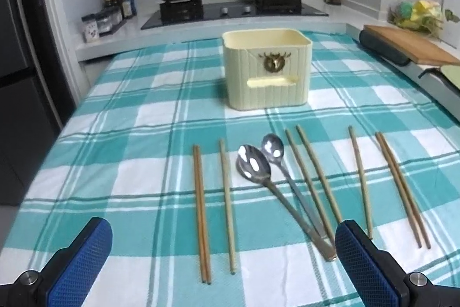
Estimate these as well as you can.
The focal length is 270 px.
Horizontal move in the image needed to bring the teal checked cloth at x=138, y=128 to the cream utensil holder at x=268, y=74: right.
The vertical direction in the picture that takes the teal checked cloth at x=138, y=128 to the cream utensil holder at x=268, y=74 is up.
